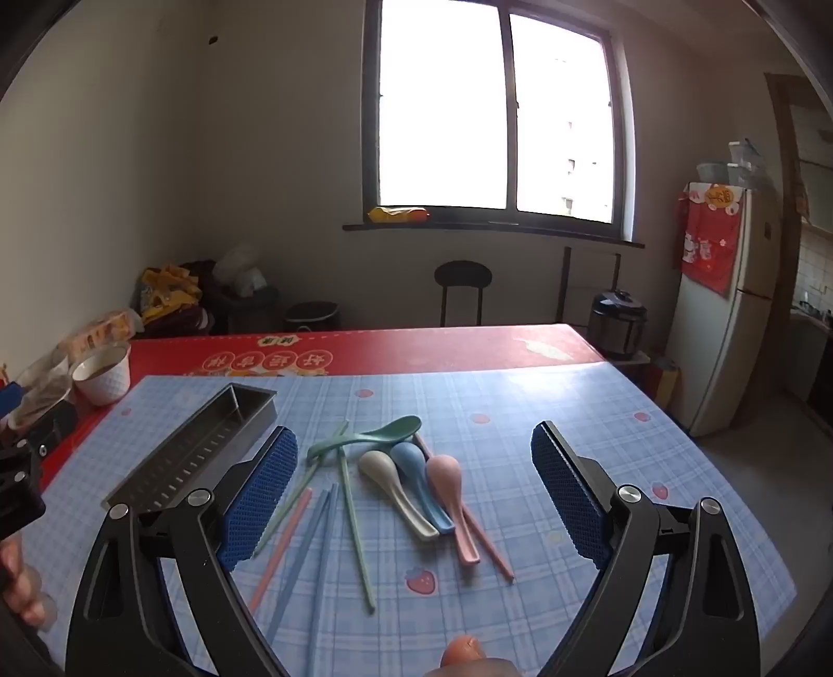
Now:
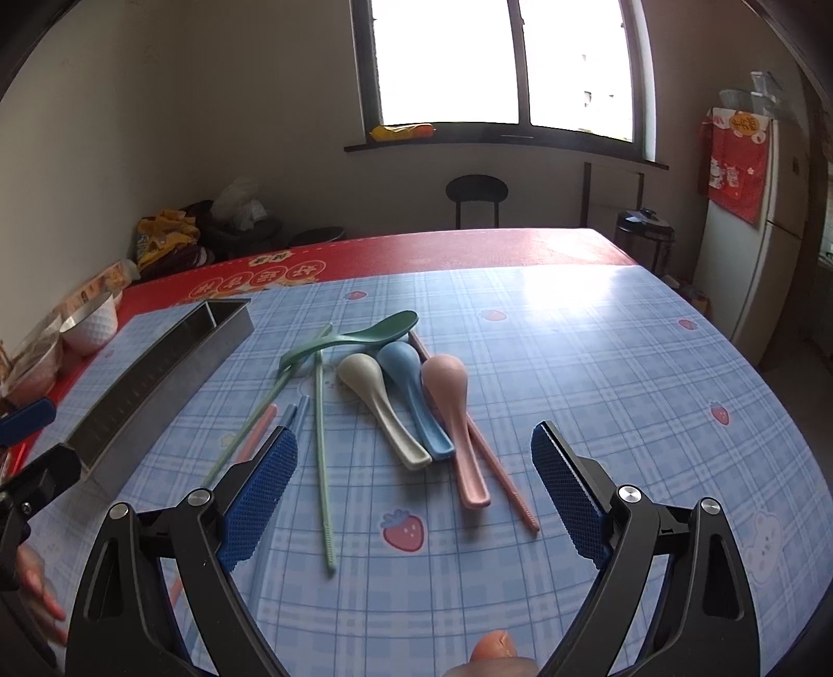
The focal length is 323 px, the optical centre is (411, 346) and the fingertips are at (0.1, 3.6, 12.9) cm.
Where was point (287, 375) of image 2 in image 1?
[316, 464]
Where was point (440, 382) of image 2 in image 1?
[441, 477]
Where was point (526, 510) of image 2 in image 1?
[505, 565]
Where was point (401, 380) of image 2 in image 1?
[411, 475]
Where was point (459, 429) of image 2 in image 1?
[456, 512]
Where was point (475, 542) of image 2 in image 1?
[470, 587]
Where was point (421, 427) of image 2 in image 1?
[429, 511]
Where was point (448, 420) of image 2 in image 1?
[448, 505]
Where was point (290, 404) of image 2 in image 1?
[324, 489]
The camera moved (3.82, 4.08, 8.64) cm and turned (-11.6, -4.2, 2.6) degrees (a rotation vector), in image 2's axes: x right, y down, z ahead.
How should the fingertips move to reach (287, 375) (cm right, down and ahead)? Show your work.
In image 1: (316, 464)
Lens distortion: small
With the camera's turn undone = (316, 464) rotated by (11.6, 4.2, -2.6) degrees = (349, 396)
Disparity in x = 349 − 287 = 62 px
Pixels from centre = 349 − 411 = -62 px
Depth = (focal length × move right − pixels from centre × move ahead) / disparity = (323 × 3.82 − (-62) × 8.64) / 62 = (1233.86 − (-535.68)) / 62 = 1769.54 / 62 = 28.5 cm
Right of the camera ≈ -11.6 cm
Down from the camera ≈ 2.7 cm
From the fingertips = (right, down, depth) − fingertips = (-11.6, 2.7, 28.5) − (0.1, 3.6, 12.9) = (-11.7, -0.9, 15.6) cm
Between the fingers? no
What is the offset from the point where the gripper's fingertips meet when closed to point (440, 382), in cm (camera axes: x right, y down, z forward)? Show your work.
In image 1: (441, 477)
Lens distortion: too large to triangulate
Estimated depth ≈ 24.3 cm
Right of the camera = (x − centre x) × depth / focal length = (440 − 411) × 24.3 / 323 = 2.2 cm
Down from the camera = (y − centre y) × depth / focal length = (382 − 346) × 24.3 / 323 = 2.7 cm
From the fingertips = (right, down, depth) − fingertips = (2.2, 2.7, 24.3) − (0.1, 3.6, 12.9) = (2.1, -0.9, 11.4) cm
Between the fingers? no
